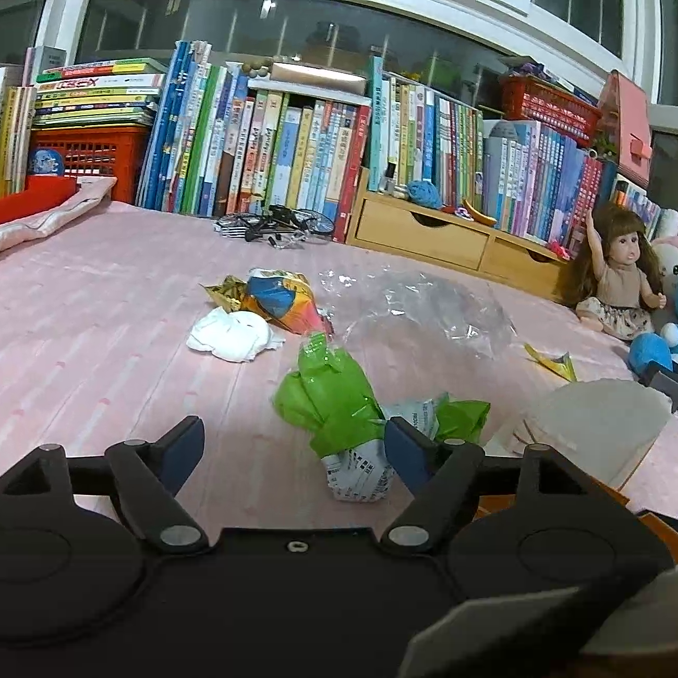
Cutting a taut straight cable from the camera to each object, which object, the white tissue or the doll, gets the shorter cable?
the white tissue
If a robot sorting these two by position mixed up its rule and ordered them left-to-right instead of right-to-left, which comes first, the doll or the white tissue?
the white tissue
A horizontal scan of the image sees the white tissue before the doll. At which edge, right or left, does the scan finish?
right
Which of the white tissue or the doll would a ball rolled straight from the camera at constant speed hit first, if aimed at each in turn?
the white tissue
